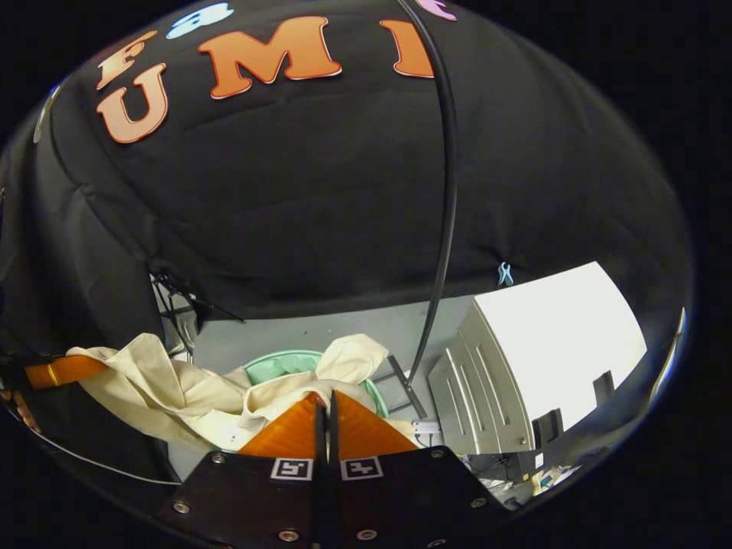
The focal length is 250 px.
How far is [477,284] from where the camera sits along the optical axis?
1.147 m

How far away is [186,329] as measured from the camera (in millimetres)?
1009

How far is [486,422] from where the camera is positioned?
0.415m

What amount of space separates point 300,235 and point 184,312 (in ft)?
2.545

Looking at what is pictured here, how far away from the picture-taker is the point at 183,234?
69.8cm

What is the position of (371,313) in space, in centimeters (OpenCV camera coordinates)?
(3.1, 21.2, 115.4)

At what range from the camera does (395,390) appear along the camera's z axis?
2.893ft

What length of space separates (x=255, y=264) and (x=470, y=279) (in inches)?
38.31

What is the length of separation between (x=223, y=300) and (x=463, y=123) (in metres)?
1.281

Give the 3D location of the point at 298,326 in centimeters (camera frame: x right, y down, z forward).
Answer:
(-32.1, 28.9, 112.1)

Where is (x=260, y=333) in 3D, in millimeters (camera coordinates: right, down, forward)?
(-516, 337, 1094)

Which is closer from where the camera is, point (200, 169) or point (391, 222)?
point (200, 169)

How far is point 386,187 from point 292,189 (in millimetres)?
294

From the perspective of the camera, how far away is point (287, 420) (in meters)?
0.100

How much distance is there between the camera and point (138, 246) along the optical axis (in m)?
0.637

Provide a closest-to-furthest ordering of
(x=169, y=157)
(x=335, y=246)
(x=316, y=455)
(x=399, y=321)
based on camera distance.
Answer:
(x=316, y=455) → (x=169, y=157) → (x=335, y=246) → (x=399, y=321)

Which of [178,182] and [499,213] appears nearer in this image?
[178,182]

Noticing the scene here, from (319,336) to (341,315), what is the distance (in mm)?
163

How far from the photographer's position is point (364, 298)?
42.72 inches

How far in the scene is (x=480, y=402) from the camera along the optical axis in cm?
46.1

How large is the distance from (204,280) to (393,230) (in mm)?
819

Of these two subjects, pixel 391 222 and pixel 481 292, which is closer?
pixel 391 222

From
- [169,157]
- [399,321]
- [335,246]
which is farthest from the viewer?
[399,321]
